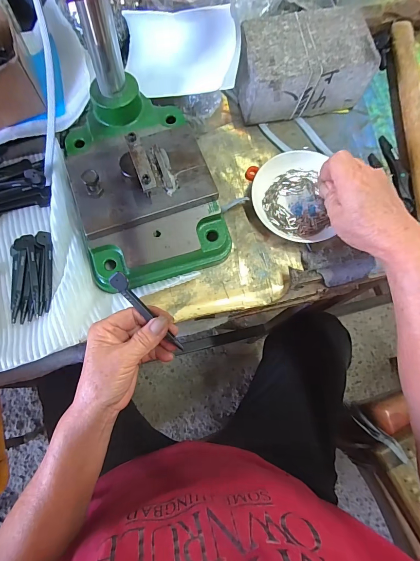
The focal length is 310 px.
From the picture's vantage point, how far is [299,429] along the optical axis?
0.43m

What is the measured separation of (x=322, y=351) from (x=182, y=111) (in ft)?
1.24

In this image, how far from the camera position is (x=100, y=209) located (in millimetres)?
326

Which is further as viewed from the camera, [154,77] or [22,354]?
[154,77]

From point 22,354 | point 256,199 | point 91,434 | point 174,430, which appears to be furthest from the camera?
point 174,430

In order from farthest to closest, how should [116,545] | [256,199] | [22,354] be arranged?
[256,199], [22,354], [116,545]

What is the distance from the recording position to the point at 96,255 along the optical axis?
334 mm

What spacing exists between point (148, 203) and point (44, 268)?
143 millimetres

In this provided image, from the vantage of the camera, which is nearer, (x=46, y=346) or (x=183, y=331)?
(x=46, y=346)

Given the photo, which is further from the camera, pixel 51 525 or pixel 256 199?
pixel 256 199

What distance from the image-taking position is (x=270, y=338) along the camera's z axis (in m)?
0.55

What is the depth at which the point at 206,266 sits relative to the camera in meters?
0.36

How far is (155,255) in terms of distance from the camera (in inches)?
13.06

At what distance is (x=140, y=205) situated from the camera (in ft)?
1.09

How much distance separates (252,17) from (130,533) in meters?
0.56

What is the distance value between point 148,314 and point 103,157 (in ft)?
0.63

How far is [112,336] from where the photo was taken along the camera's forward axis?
0.27 metres

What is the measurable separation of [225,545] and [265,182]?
14.68 inches

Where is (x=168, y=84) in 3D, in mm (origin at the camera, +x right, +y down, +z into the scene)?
(-56, -240, 402)

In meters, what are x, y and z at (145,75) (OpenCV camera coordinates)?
(-0.086, -0.258, 0.411)

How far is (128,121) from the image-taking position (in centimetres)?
39.0

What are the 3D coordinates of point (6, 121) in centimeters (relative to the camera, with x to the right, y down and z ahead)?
(-26.6, -20.3, 38.9)

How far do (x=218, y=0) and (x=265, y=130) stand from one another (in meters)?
0.15
